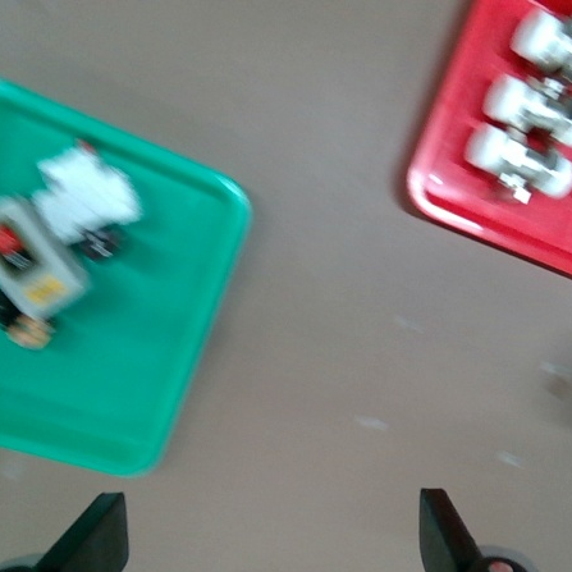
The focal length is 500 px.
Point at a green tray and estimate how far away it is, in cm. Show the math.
Location: (91, 402)
Edge pixels: (24, 451), (107, 126)
Size in pixels = sqrt((107 - 24)^2 + (451 - 126)^2) = 335 px
True size ≈ 33.1 cm
Depth = focal length * true size / size in pixels = 500 * 33.1 / 335 = 49.4 cm
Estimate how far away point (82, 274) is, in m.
0.46
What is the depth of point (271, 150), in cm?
49.1
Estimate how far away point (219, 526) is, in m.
0.59
